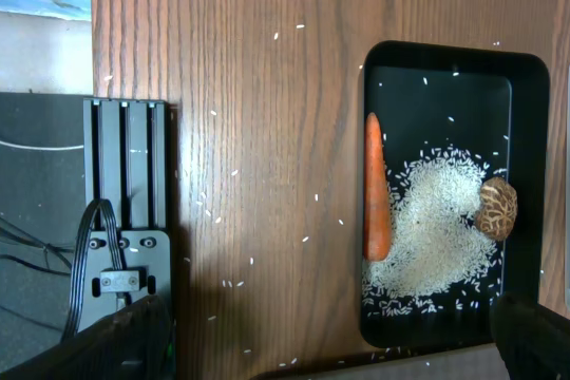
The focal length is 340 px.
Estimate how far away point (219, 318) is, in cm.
31.4
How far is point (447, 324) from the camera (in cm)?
35.9
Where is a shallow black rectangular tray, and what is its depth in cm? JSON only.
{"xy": [493, 96], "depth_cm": 35.1}
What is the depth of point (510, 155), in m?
0.359
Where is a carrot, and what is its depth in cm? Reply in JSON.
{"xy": [378, 220], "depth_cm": 31.0}
